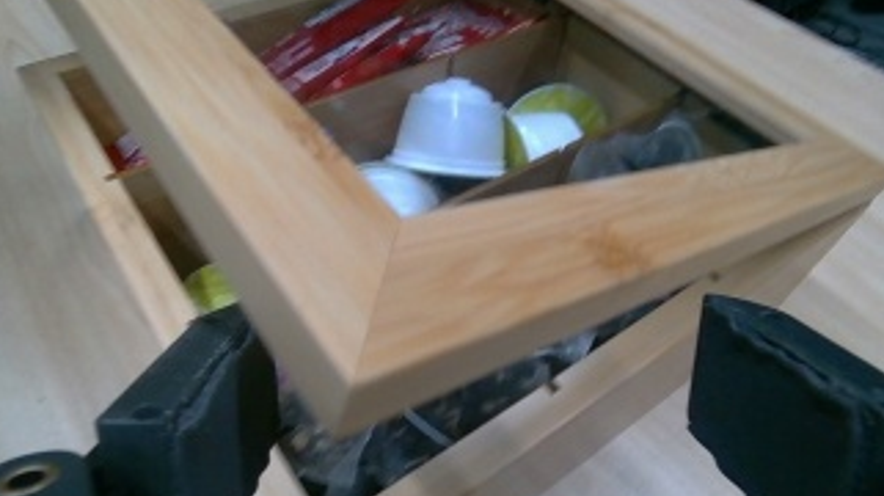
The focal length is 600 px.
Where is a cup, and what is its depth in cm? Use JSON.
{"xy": [450, 141], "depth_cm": 22.9}
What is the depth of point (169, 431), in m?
0.06
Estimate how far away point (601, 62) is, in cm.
26.9
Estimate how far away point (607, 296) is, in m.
0.12
